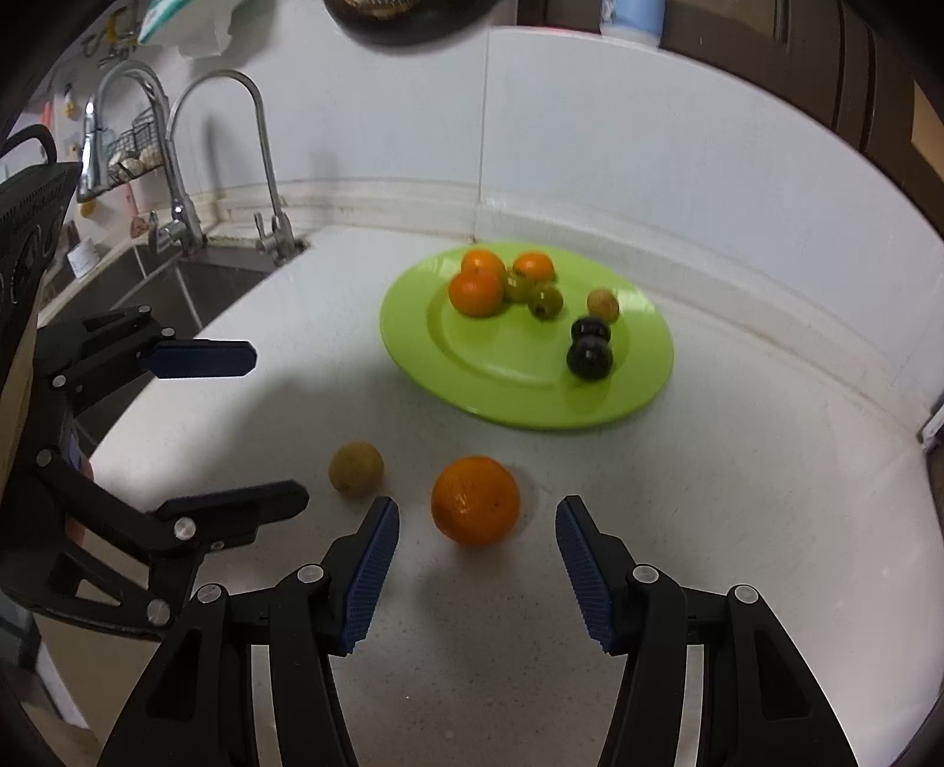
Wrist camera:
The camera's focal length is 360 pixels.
Not the length, the width: how wide is the large orange at (x=477, y=501)? Roughly is fine.
4cm
Can you tell me whether the green plate at (x=500, y=369) or the large orange at (x=477, y=501) is closer to the camera?
the large orange
What's the camera's distance to the brown fruit at (x=355, y=469)? Roughly is fine.
16cm
